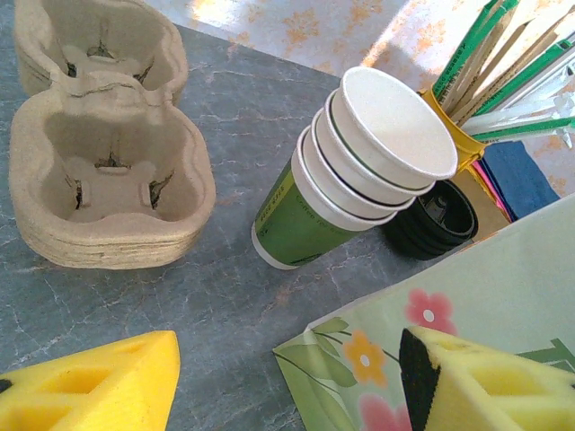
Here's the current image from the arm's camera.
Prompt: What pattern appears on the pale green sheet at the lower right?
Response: Pink and orange flowers with leaves

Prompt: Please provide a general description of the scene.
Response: A stack of paper cups stands on a dark grey surface beside moulded brown cardboard cup carriers. Black round items and a yellow holder containing straws and stirrers are situated behind the cups, and a pale green sheet with a floral print lies to the right. Two yellow gripper fingers are visible at the lower edge of the view.

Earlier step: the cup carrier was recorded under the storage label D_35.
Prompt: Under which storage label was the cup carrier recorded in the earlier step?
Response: The cup carrier was recorded under the storage label D_35.

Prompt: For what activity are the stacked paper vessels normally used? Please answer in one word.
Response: Drinking

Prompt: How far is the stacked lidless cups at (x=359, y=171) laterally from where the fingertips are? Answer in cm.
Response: right 4.0

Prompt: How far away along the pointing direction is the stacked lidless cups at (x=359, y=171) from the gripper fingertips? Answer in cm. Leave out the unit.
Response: 12.0

